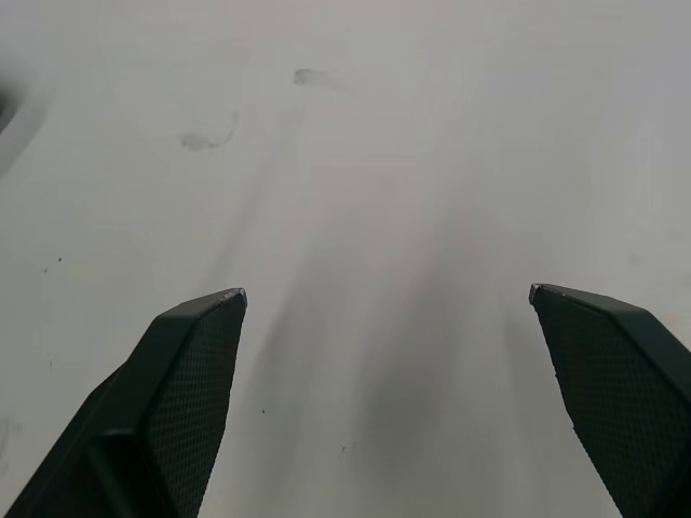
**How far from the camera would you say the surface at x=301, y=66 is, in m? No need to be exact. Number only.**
0.20

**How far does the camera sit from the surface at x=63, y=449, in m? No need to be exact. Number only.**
0.06

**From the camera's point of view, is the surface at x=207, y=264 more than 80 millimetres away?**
Yes

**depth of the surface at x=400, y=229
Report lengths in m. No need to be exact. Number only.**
0.16

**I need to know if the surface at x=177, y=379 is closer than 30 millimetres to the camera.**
No

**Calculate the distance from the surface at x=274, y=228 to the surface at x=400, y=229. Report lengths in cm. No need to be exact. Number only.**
5

